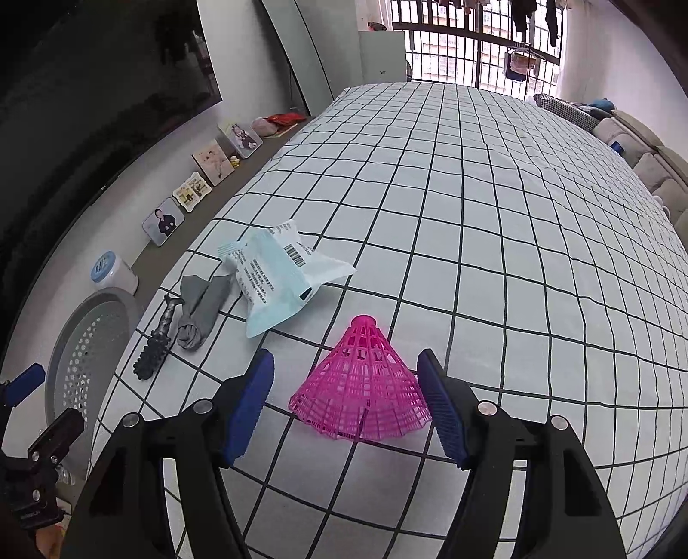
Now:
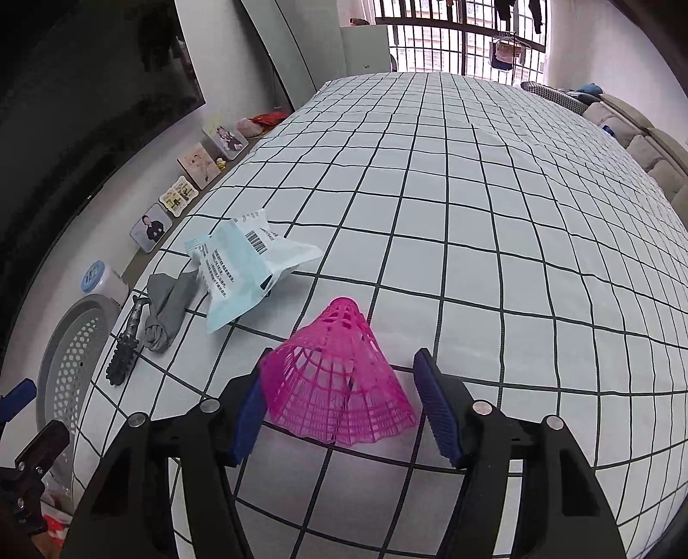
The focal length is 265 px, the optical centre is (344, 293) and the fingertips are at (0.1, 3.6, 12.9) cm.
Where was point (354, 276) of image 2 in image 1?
[378, 290]
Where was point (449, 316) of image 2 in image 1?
[460, 330]
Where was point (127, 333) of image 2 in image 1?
[160, 330]
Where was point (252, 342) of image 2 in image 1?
[285, 346]
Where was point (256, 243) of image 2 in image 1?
[295, 256]
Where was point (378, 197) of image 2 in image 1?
[399, 215]
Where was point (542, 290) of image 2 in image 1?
[541, 310]
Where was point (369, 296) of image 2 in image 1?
[392, 309]
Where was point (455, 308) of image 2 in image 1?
[465, 323]
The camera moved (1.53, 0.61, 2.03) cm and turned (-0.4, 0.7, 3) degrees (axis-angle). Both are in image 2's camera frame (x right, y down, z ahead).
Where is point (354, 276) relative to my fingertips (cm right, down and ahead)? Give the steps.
Match in image 1: (378, 290)
Lens distortion: small
With the camera's turn undone = (378, 290) rotated by (0.4, -0.7, -3) degrees = (374, 286)
Disparity in x = 374 − 354 = 20 px
Pixels from centre = 374 − 344 = 30 px
Depth = (focal length × move right − pixels from centre × move ahead) ÷ disparity = (265 × 1.53 − 30 × 2.03) ÷ 20 = (405.45 − 60.9) ÷ 20 = 344.55 ÷ 20 = 17.2 cm
Right of the camera = (x − centre x) × depth ÷ focal length = (354 − 344) × 17.2 ÷ 265 = 0.6 cm
Down from the camera = (y − centre y) × depth ÷ focal length = (276 − 293) × 17.2 ÷ 265 = -1.1 cm
From the fingertips = (right, down, depth) − fingertips = (0.6, -1.1, 17.2) − (0.1, 3.6, 12.9) = (0.5, -4.7, 4.3) cm
Would the fingertips close on that exact spot? no
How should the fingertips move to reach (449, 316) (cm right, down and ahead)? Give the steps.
Match in image 1: (460, 330)
Lens distortion: small
With the camera's turn undone = (460, 330) rotated by (0.4, -0.7, -3) degrees = (458, 322)
Disparity in x = 458 − 449 = 9 px, too small to triangulate
Depth by eye ≈ 14.1 cm
Right of the camera ≈ 5.9 cm
Down from the camera ≈ 1.3 cm
From the fingertips = (right, down, depth) − fingertips = (5.9, 1.3, 14.1) − (0.1, 3.6, 12.9) = (5.8, -2.3, 1.2) cm
Would the fingertips close on that exact spot? no
